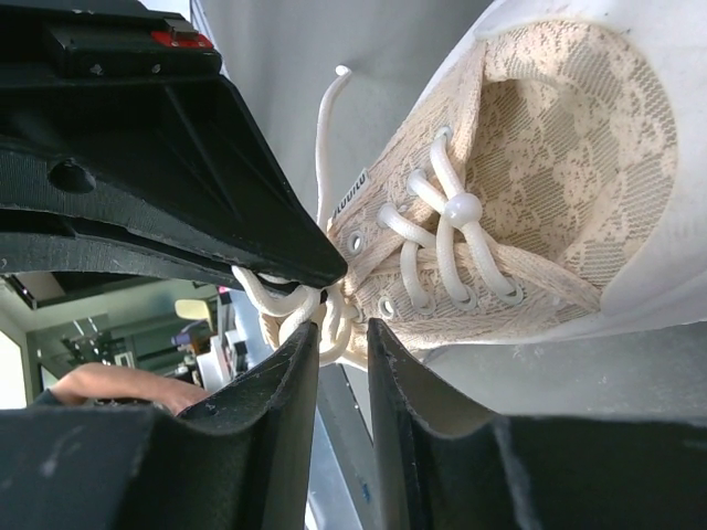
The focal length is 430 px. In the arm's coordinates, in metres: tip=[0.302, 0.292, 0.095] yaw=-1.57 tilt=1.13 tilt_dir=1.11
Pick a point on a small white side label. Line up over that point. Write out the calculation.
Small white side label: pixel (361, 181)
Spot straight below the gripper: (513, 277)
Error right in the image ≈ -0.028 m
Error up in the image ≈ 0.041 m
Image right, in the arm's axes = (cos(yaw), sin(yaw)) = (cos(-1.57), sin(-1.57)) = (0.001, -1.000)
Image up, in the arm's axes = (-sin(yaw), cos(yaw)) = (1.000, 0.001)
Move = error right · image right + error up · image up = -0.028 · (0.001, -1.000) + 0.041 · (1.000, 0.001) = (0.041, 0.028) m
New position = tip + move = (0.302, 0.292) + (0.041, 0.028) = (0.343, 0.320) m
Length of the move = √(0.041² + 0.028²) = 0.050 m
Lined up before the move (within 0.02 m)? 0.050 ≥ 0.02, so no
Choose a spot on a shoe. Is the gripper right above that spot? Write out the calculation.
Shoe: pixel (531, 210)
Spot straight below the gripper: (513, 277)
Error right in the image ≈ 0.033 m
Error up in the image ≈ 0.045 m
Image right, in the arm's axes = (cos(yaw), sin(yaw)) = (cos(-1.57), sin(-1.57)) = (0.001, -1.000)
Image up, in the arm's axes = (-sin(yaw), cos(yaw)) = (1.000, 0.001)
Move = error right · image right + error up · image up = 0.033 · (0.001, -1.000) + 0.045 · (1.000, 0.001) = (0.045, -0.033) m
New position = tip + move = (0.302, 0.292) + (0.045, -0.033) = (0.347, 0.259) m
Length of the move = √(0.045² + (-0.033)²) = 0.056 m
Lined up (within 0.02 m)? 0.056 ≥ 0.02, so no
